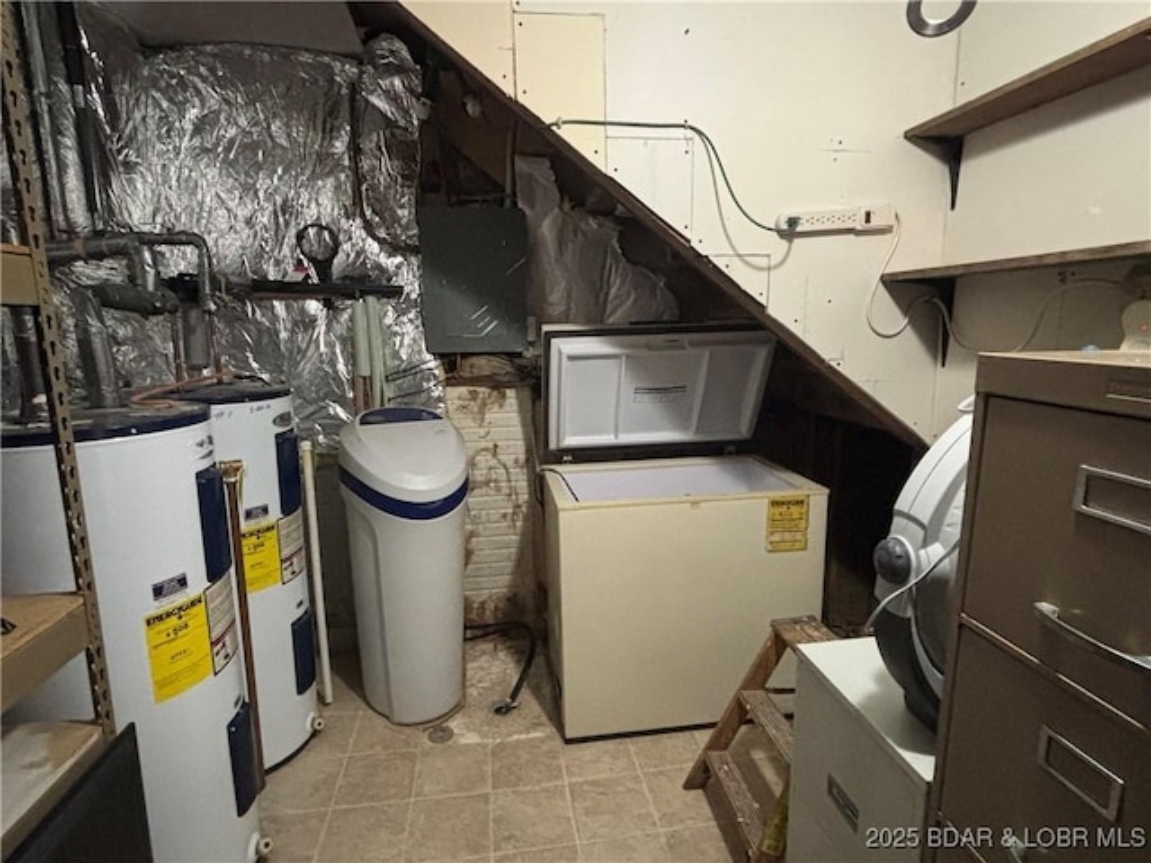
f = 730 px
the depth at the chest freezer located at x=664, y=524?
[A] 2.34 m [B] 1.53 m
[A] 2.34 m
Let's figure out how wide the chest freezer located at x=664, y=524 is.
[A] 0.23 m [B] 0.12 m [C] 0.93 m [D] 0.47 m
[C] 0.93 m
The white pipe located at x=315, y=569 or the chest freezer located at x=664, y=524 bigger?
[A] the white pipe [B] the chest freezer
[B] the chest freezer
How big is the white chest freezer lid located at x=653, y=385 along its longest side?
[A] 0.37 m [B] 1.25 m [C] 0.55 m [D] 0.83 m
[D] 0.83 m
